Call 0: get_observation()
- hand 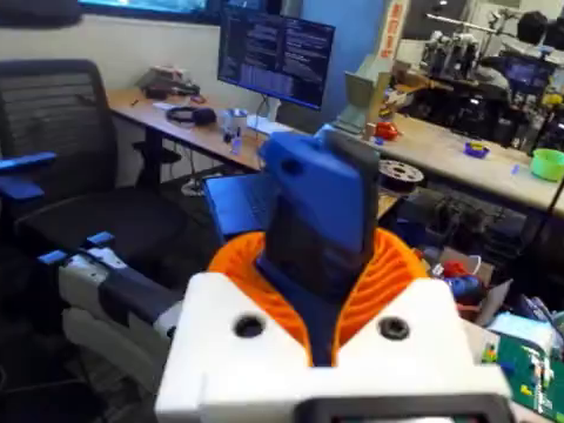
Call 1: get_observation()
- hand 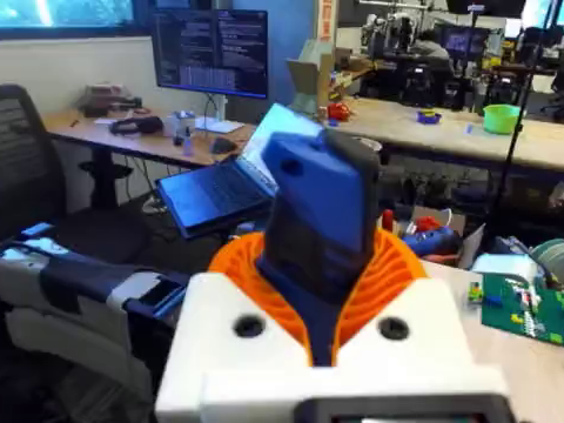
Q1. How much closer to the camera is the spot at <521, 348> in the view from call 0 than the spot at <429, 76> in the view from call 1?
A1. 184 cm

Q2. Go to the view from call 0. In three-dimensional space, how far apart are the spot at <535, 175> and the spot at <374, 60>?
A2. approx. 109 cm

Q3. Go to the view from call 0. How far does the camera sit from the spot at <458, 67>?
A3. approx. 419 cm

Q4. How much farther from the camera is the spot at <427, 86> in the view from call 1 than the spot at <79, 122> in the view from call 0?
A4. 74 cm

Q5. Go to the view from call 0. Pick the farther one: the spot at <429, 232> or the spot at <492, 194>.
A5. the spot at <429, 232>

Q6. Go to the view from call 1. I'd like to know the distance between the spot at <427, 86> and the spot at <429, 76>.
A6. approx. 8 cm

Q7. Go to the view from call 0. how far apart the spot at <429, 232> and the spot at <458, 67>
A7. approx. 237 cm

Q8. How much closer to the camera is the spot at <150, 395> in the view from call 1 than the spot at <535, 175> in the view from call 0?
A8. 177 cm

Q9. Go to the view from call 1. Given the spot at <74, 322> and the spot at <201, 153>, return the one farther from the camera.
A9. the spot at <201, 153>

